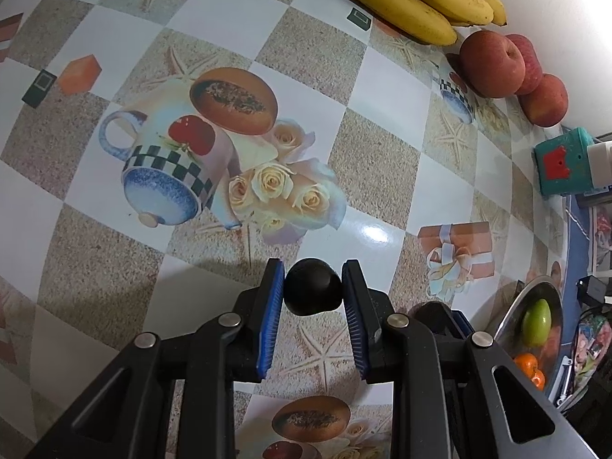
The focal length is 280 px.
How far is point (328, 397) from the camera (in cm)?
14.0
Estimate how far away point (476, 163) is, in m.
0.219
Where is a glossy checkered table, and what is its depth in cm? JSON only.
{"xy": [195, 21], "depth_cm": 14.8}
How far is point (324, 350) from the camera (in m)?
0.146
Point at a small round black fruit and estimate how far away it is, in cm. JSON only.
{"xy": [313, 293], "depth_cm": 11.1}
